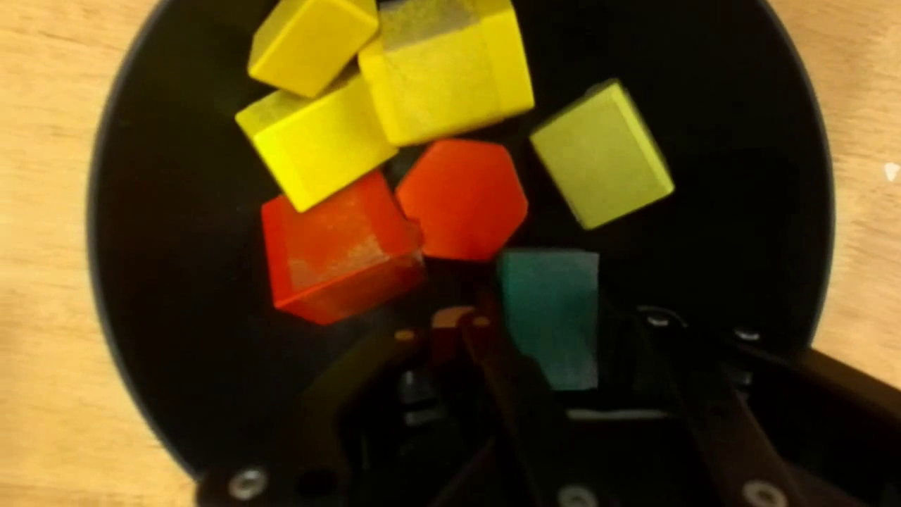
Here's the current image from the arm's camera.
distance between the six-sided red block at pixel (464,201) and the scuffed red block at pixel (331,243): 4 cm.
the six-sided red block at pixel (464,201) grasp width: 3 cm.
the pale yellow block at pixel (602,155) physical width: 3 cm.
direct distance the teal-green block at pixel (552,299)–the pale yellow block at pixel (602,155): 4 cm.
